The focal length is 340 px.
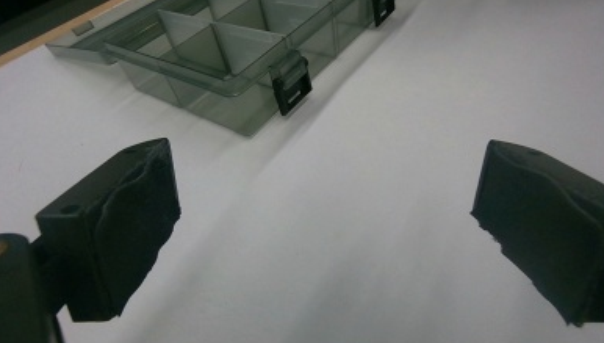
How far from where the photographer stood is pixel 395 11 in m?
0.286

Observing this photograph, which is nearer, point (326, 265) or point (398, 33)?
point (326, 265)

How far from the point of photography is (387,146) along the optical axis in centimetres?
18.3

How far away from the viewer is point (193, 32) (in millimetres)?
245

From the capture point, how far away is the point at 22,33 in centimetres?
135.4

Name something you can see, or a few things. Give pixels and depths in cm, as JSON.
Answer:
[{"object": "box", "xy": [227, 52], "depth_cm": 23.5}]

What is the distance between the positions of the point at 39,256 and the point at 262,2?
9.34 inches

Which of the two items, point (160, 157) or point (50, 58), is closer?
point (160, 157)

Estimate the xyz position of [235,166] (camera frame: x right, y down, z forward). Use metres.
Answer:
(-0.037, -0.003, 0.191)

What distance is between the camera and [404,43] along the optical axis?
25.0cm

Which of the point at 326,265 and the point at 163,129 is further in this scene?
the point at 163,129

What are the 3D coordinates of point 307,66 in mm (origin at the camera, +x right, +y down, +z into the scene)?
(3, -63, 204)

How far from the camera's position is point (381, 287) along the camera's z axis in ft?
0.437

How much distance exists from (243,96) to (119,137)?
0.334ft

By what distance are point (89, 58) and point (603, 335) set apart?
36.0 cm

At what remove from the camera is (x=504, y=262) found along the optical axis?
133mm

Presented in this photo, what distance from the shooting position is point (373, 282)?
0.135 meters

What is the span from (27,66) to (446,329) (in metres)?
0.411
